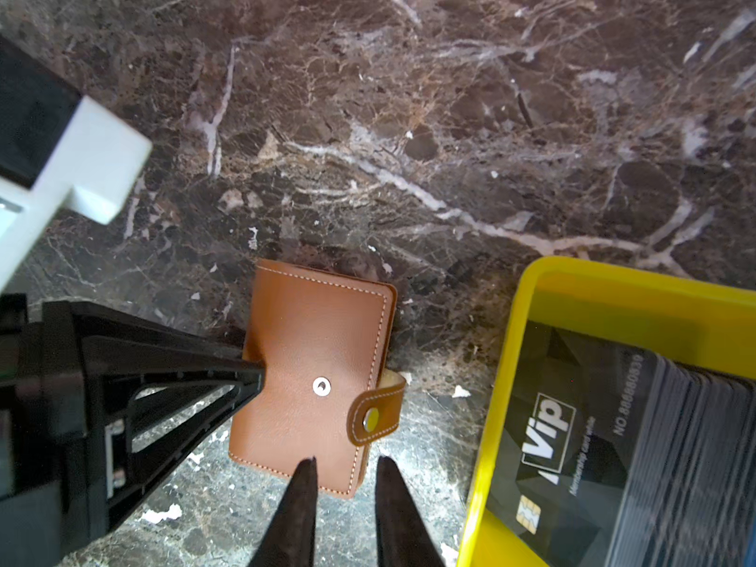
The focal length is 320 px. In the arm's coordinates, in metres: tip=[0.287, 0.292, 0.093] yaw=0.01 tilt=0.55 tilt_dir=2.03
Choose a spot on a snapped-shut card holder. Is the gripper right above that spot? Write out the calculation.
Snapped-shut card holder: pixel (326, 406)
Spot straight below the gripper: (359, 435)
Gap right in the picture ≈ -0.024 m
Gap up in the picture ≈ -0.001 m
Picture right, in the arm's axes = (cos(yaw), sin(yaw)) = (cos(0.01), sin(0.01)) = (1.000, 0.010)
Picture up, in the arm's axes = (-sin(yaw), cos(yaw)) = (-0.010, 1.000)
Move = gap right × picture right + gap up × picture up = -0.024 × (1.000, 0.010) + (-0.001) × (-0.010, 1.000) = (-0.024, -0.001) m
New position = tip + move = (0.287, 0.292) + (-0.024, -0.001) = (0.263, 0.291) m
Length of the move = √((-0.024)² + (-0.001)²) = 0.024 m
Lined up (within 0.02 m)? 0.024 ≥ 0.02, so no
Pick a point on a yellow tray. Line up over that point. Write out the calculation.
Yellow tray: pixel (717, 327)
Spot straight below the gripper: (359, 435)
Gap right in the picture ≈ 0.144 m
Gap up in the picture ≈ 0.038 m
Picture right, in the arm's axes = (cos(yaw), sin(yaw)) = (cos(0.01), sin(0.01)) = (1.000, 0.010)
Picture up, in the arm's axes = (-sin(yaw), cos(yaw)) = (-0.010, 1.000)
Move = gap right × picture right + gap up × picture up = 0.144 × (1.000, 0.010) + 0.038 × (-0.010, 1.000) = (0.144, 0.039) m
New position = tip + move = (0.287, 0.292) + (0.144, 0.039) = (0.431, 0.331) m
Length of the move = √(0.144² + 0.039²) = 0.149 m
Lined up before the move (within 0.02 m)? 0.149 ≥ 0.02, so no
